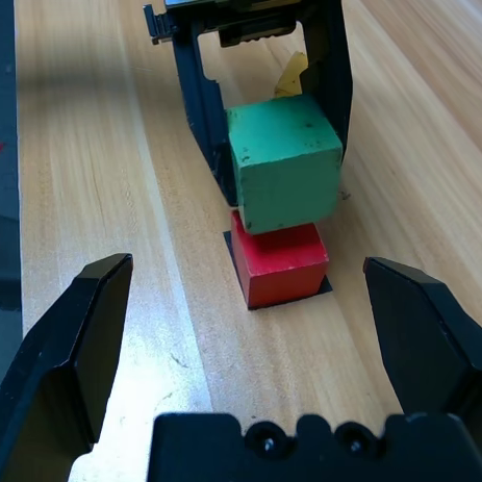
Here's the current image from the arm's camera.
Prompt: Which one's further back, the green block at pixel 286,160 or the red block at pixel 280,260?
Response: The red block

